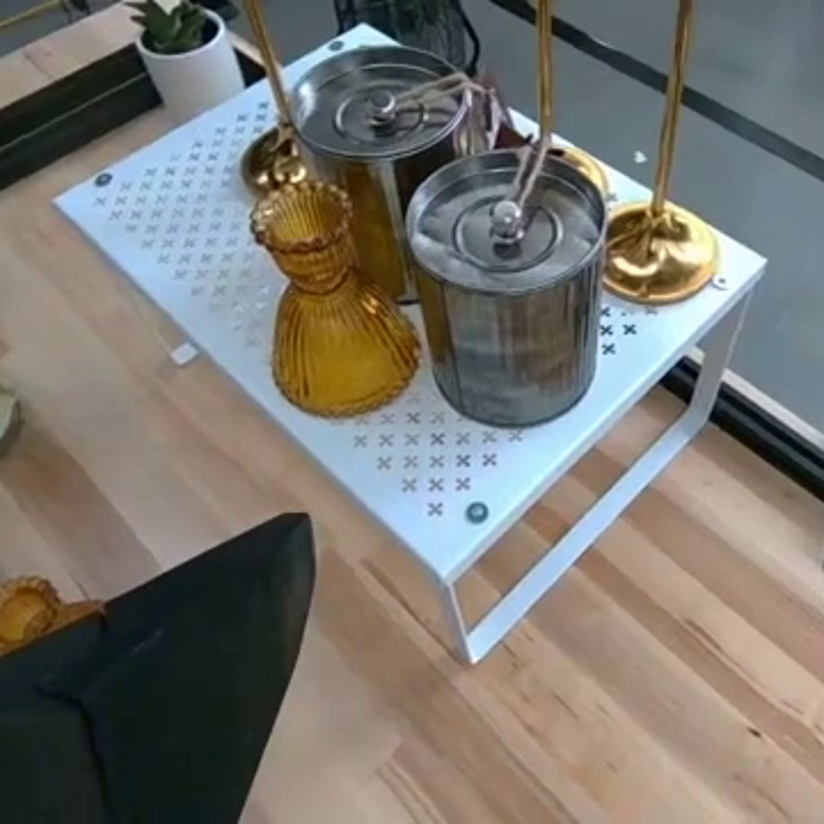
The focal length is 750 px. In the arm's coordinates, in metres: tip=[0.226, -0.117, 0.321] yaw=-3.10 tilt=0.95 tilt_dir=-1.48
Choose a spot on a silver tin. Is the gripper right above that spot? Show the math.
Silver tin: at (509, 294)
Where the gripper would land: (576, 802)
Offset right in the picture ≈ -0.017 m
Offset up in the picture ≈ 0.133 m
Picture right, in the arm's axes = (cos(yaw), sin(yaw)) = (cos(-3.10), sin(-3.10)) = (-0.999, -0.042)
Picture up, in the arm's axes = (-sin(yaw), cos(yaw)) = (0.042, -0.999)
Move = offset right × picture right + offset up × picture up = -0.017 × (-0.999, -0.042) + 0.133 × (0.042, -0.999) = (0.023, -0.132) m
Goal = tip + move = (0.226, -0.117) + (0.023, -0.132) = (0.249, -0.249) m
Length of the move = √(0.023² + (-0.132)²) = 0.134 m
Lined up (within 0.02 m)? 0.134 ≥ 0.02, so no
